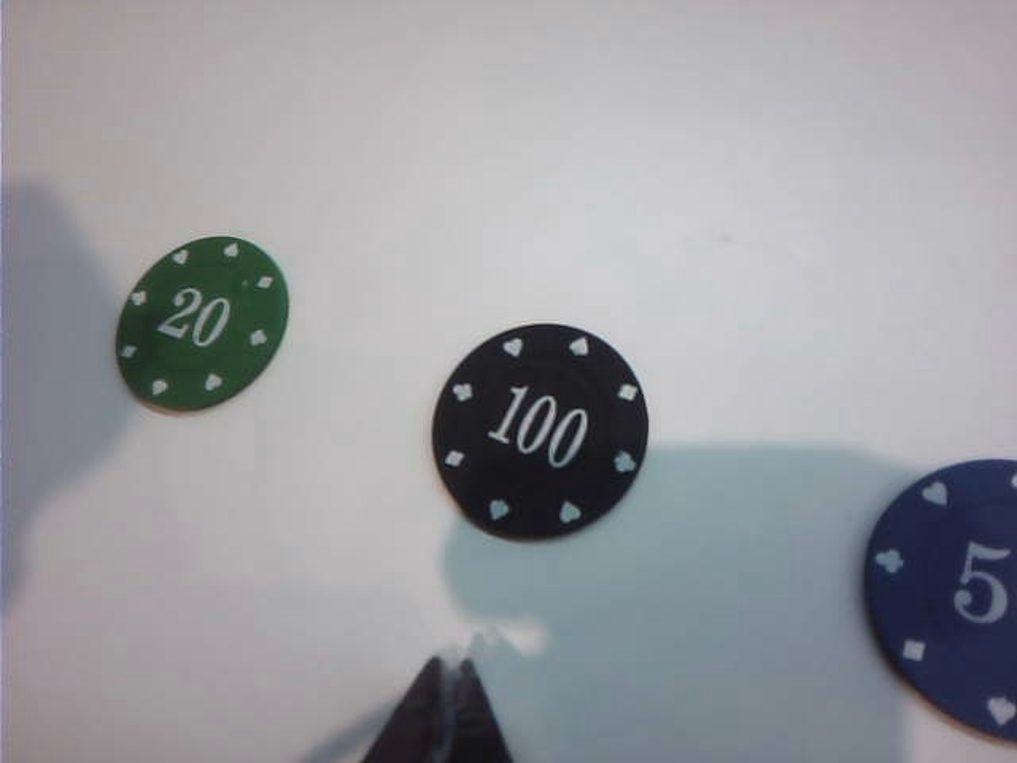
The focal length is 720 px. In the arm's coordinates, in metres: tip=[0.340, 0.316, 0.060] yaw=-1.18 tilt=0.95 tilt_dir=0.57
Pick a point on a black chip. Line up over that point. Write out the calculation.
Black chip: at (541, 433)
Where the gripper would land: (497, 662)
Offset right in the image: about 0.008 m
Offset up in the image: about 0.037 m
Image right, in the arm's axes = (cos(yaw), sin(yaw)) = (cos(-1.18), sin(-1.18)) = (0.381, -0.925)
Image up, in the arm's axes = (-sin(yaw), cos(yaw)) = (0.925, 0.381)
Move = offset right * image right + offset up * image up = 0.008 * (0.381, -0.925) + 0.037 * (0.925, 0.381) = (0.037, 0.007) m
New position = tip + move = (0.340, 0.316) + (0.037, 0.007) = (0.377, 0.323) m
Length of the move = sqrt(0.037^2 + 0.007^2) = 0.038 m
Already lined up (within 0.02 m)? 0.038 >= 0.02, so no
